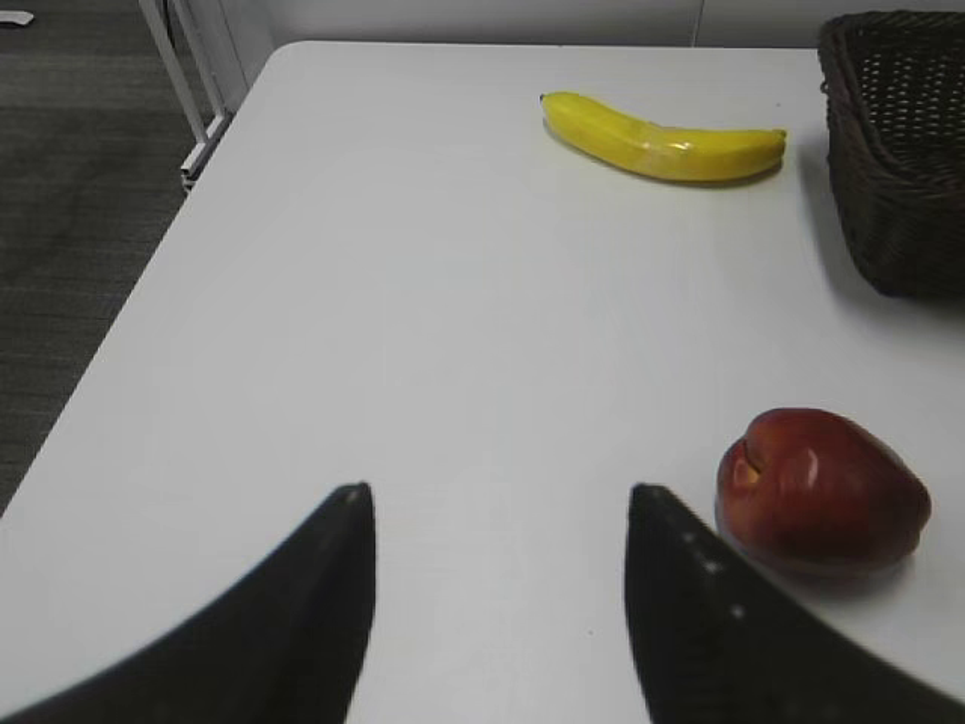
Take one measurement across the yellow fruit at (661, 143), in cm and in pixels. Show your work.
Physical size: about 15.7 cm
Edge pixels: (548, 123), (776, 164)
Apparent size = sqrt((776 - 548)^2 + (164 - 123)^2) = 232 px
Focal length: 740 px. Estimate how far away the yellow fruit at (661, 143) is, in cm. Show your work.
Depth = focal length * physical size / apparent size = 740 * 15.7 / 232 = 50.1 cm
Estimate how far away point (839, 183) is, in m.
0.44
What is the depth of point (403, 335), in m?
0.43
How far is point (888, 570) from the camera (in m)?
0.32
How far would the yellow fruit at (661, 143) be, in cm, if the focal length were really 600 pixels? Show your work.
Depth = focal length * physical size / apparent size = 600 * 15.7 / 232 = 40.6 cm
